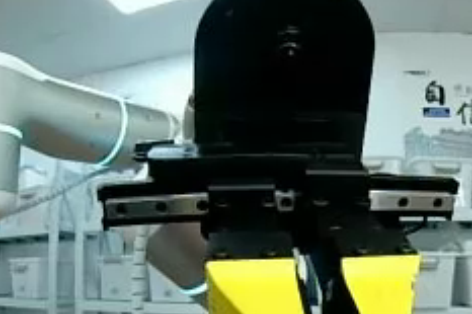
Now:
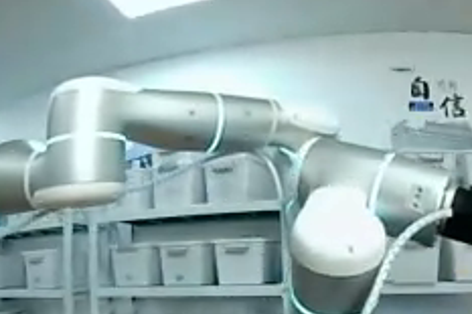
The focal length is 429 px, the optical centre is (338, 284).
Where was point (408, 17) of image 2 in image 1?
[423, 16]
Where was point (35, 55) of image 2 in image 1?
[31, 53]
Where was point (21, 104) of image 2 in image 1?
hidden
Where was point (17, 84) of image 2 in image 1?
hidden
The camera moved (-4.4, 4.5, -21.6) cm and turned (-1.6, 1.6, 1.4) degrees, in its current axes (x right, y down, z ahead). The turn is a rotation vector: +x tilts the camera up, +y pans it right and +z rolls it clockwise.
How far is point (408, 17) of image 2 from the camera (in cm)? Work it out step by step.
Same point in image 1: (423, 16)
Lens distortion: too large to triangulate
Depth by eye ≈ 233.5 cm
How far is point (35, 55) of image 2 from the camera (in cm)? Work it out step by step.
Same point in image 1: (31, 53)
Lens distortion: too large to triangulate
Depth by eye ≈ 218.2 cm
